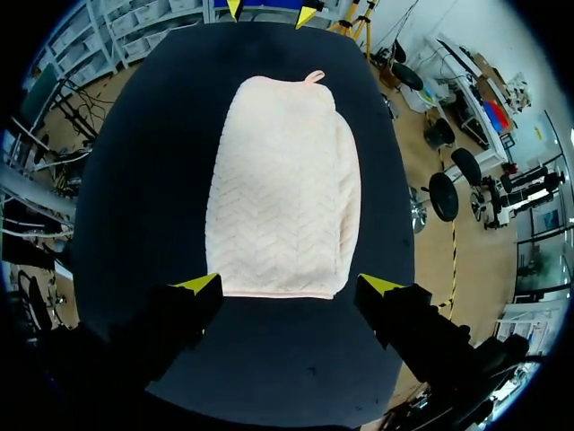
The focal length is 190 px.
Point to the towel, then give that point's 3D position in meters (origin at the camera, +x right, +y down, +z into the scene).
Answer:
[282, 189], at (-0.012, -0.034, 0.258)

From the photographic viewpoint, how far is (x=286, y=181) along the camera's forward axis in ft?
0.86

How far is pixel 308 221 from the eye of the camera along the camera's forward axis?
256 mm

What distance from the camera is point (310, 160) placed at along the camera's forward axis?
0.28 m

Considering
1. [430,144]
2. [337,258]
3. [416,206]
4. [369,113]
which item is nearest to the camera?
[337,258]

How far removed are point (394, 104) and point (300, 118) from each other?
5.161 ft

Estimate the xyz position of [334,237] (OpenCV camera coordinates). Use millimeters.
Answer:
(61, 33, 258)

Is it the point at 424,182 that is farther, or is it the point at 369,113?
the point at 424,182

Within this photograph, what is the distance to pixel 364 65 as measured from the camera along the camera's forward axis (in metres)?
0.40

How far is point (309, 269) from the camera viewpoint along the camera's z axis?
0.747 ft

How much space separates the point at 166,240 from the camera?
23.5 centimetres

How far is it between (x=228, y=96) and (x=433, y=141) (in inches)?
67.84

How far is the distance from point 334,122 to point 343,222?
0.18 m

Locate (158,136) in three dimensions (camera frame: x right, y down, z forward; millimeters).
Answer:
(-250, -145, 268)

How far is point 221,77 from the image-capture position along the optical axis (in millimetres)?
311

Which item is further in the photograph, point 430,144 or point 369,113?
point 430,144

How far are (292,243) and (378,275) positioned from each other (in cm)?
15.7

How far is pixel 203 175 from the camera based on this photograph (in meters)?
0.27
